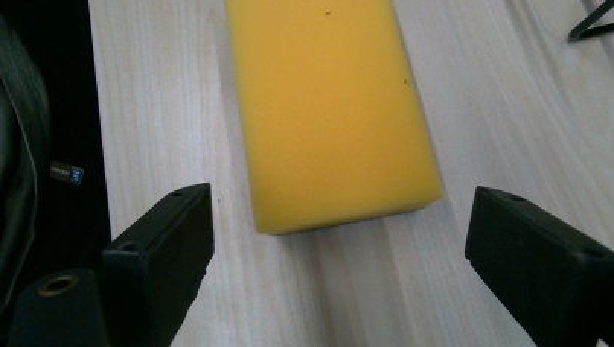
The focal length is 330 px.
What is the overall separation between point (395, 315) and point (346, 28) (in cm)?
12.3

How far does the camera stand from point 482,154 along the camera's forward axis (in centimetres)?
15.4

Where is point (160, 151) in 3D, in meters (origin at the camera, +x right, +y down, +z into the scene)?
(-0.074, -0.011, 0.166)

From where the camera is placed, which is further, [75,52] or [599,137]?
[75,52]

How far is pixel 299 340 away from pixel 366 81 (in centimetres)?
11.3

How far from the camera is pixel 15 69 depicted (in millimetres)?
271

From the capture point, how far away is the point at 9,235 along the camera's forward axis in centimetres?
24.5

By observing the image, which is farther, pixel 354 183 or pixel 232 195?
pixel 232 195

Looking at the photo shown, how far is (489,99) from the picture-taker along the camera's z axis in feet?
0.52

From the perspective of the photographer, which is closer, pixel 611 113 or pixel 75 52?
pixel 611 113

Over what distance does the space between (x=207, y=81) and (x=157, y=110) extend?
3.0cm

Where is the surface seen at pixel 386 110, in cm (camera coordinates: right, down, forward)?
(3.0, -2.4, 12.6)

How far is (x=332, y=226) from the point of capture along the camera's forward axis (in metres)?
0.14

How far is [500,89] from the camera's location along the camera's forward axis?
160 mm

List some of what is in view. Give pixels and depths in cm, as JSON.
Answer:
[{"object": "sponge", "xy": [331, 108], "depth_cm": 12.8}]

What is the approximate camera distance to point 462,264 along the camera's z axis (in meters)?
0.14

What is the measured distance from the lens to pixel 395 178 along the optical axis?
0.12m

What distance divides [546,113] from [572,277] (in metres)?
0.12
